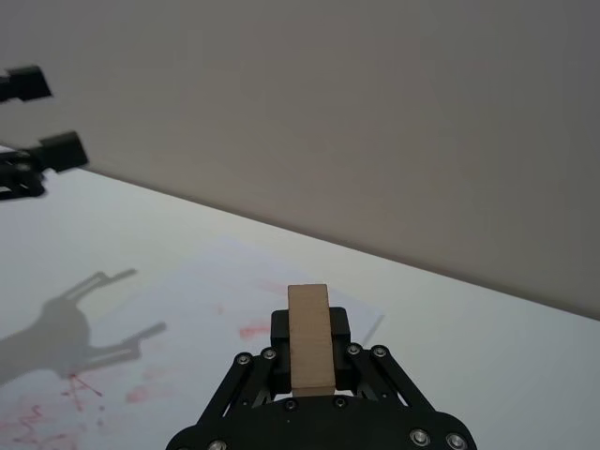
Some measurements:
What's the distance from my viewpoint to the stamp at (309, 338)? Tell me briefly.
Answer:
14.9 centimetres.
Kindly provide the distance between the spot at (453, 333) and the stamp at (309, 338). Tell me briefly.
Answer:
I'd say 25.0 centimetres.
Work out how far the spot at (341, 288) is from the camera's viewpoint. Tell me briefly.
Answer:
I'd say 38.8 centimetres.
Which is nearer to the camera, would you say: the spot at (410, 267) or the spot at (360, 340)? Tell me briefly.
Answer:
That would be the spot at (360, 340).
Tell me the distance from the viewpoint to the spot at (465, 217). Tell me briefly.
Answer:
37.9 centimetres from the camera.
Depth of the spot at (411, 128) from the viewer? Tell me briefly.
Answer:
The depth is 35.0 centimetres.
